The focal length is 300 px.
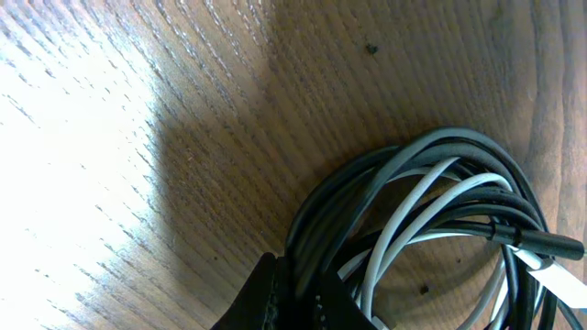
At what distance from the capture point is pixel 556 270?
0.110 meters

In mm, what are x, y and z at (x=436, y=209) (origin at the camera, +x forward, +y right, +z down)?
(100, 47, 15)

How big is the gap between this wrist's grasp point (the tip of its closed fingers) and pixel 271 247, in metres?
0.013

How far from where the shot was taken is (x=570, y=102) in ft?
0.383

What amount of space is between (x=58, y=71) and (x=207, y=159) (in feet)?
0.133

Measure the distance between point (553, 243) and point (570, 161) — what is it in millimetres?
49

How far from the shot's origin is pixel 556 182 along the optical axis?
133 mm

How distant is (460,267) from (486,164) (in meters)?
0.054

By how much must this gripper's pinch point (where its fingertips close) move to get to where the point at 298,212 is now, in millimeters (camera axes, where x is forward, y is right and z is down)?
(2, 2, -18)

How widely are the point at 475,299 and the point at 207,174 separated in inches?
5.80

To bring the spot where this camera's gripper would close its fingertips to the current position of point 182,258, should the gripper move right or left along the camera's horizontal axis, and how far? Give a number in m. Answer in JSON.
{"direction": "left", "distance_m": 0.036}

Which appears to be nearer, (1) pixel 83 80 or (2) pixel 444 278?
(1) pixel 83 80

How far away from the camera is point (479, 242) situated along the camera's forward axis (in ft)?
0.437

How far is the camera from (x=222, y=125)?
8.4 centimetres

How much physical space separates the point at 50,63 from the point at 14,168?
29 millimetres

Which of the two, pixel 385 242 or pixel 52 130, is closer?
pixel 52 130

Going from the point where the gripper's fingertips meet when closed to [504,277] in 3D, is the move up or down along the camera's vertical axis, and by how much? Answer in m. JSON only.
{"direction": "down", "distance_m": 0.021}

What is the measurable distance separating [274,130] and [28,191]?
67 millimetres

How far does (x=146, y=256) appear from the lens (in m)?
0.093

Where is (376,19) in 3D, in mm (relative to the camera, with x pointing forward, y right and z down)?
(85, 23, -42)

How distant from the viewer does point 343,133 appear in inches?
3.74

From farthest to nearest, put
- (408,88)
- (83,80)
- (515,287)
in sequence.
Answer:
(515,287), (408,88), (83,80)

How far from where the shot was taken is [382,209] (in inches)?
4.32

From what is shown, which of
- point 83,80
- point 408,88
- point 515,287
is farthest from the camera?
point 515,287

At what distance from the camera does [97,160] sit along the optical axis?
7.9 centimetres

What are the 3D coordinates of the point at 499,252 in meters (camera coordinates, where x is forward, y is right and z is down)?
(0.141, 0.097, 0.042)

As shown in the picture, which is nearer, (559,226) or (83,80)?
(83,80)
